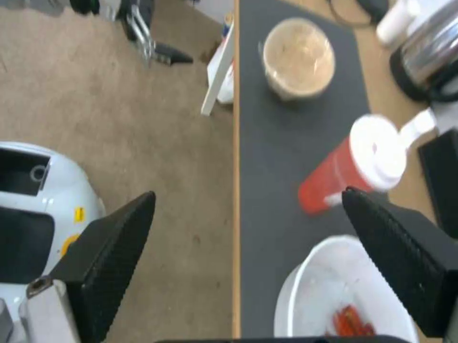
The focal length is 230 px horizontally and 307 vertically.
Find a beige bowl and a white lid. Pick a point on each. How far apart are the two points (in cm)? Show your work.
Beige bowl: pixel (298, 57), depth ≈ 57.3 cm
White lid: pixel (380, 151), depth ≈ 32.3 cm
Offset in the image plane ≈ 19.8 cm
Depth offset = 57.3 − 32.3 = 25.0 cm
Distance = √(offset in the image plane² + depth offset²) = √(19.8² + 25.0²) = 31.9 cm
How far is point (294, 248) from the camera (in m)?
0.46
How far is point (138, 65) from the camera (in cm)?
138.0
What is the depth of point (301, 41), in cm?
57.3
